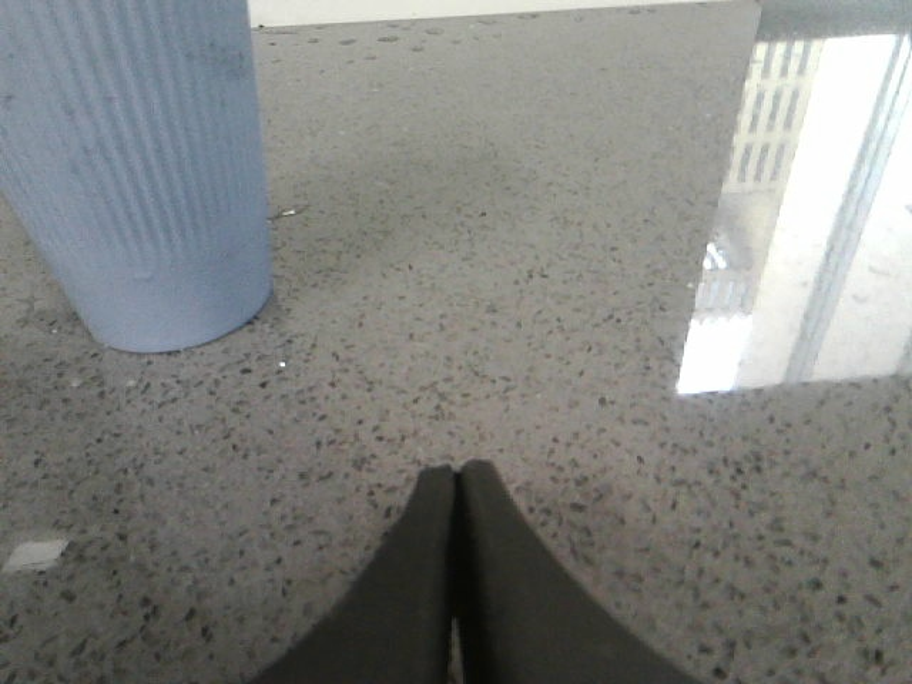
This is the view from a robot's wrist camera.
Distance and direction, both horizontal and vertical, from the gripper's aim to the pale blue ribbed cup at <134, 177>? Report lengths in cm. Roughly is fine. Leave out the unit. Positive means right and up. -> [-8, +5]
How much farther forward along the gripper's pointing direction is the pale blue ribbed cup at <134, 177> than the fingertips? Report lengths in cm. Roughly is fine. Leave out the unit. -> 7
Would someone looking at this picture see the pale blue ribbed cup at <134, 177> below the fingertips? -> no
